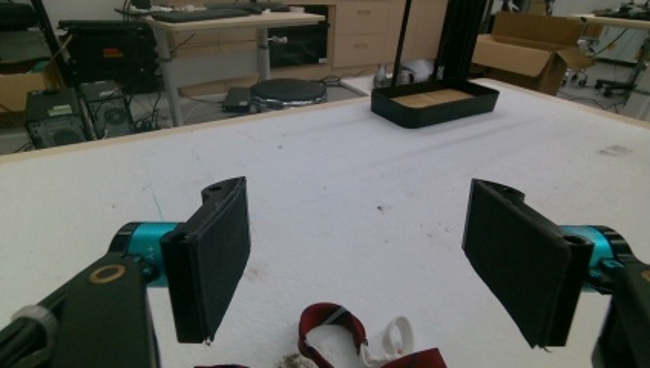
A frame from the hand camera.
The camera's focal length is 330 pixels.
The camera is separated from the cloth at (361, 347) by 17.9 cm.
In the depth comparison of the spot at (486, 147) and the spot at (143, 201), the closer one is the spot at (143, 201).
The distance of the spot at (486, 147) from the spot at (351, 118) is about 18.3 cm.
